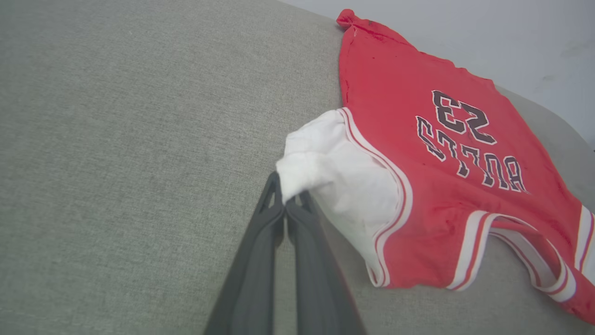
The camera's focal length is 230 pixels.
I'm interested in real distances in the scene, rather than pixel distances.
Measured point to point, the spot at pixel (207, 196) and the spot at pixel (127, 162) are 2.5 inches apart.
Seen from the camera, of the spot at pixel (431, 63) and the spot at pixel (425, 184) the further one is the spot at pixel (431, 63).
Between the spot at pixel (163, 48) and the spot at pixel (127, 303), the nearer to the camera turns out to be the spot at pixel (127, 303).
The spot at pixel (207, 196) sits 6.6 inches from the camera.
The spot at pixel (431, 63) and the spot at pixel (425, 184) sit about 11.9 inches from each other.
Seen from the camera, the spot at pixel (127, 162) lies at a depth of 6.4 inches.
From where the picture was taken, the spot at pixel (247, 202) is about 6.8 inches away.
